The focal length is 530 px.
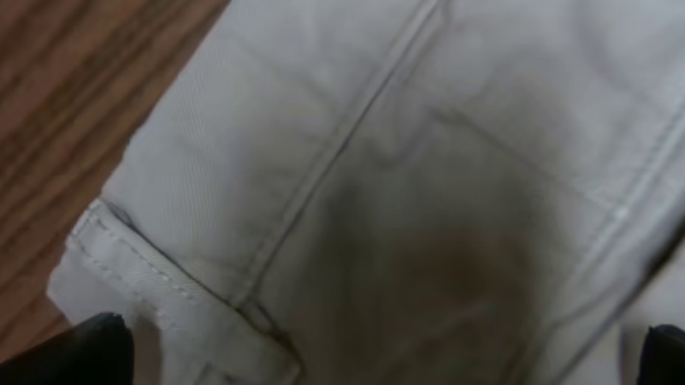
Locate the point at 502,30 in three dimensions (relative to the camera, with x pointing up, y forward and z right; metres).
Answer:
(0.039, 0.123, 0.039)

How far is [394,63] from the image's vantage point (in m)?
0.128

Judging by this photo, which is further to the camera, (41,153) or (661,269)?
(41,153)

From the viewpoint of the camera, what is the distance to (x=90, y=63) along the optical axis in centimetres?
14.1

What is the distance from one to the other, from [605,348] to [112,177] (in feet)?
0.420

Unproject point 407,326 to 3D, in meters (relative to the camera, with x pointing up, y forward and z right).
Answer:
(-0.032, 0.130, 0.016)

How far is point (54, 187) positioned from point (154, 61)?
0.042 metres

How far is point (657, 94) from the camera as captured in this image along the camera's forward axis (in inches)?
4.62

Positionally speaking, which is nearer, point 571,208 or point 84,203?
point 571,208

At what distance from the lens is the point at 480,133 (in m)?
0.125

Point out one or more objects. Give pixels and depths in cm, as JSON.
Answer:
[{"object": "beige shorts", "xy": [405, 254], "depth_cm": 13.0}]

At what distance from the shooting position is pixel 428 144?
12.8 centimetres

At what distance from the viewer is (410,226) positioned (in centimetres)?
12.9

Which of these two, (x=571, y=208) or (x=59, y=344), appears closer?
(x=59, y=344)

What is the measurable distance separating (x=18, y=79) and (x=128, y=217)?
4.7cm

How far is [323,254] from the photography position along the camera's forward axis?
13.3cm

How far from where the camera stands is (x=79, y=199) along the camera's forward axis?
0.472ft

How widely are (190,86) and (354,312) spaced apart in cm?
7.0
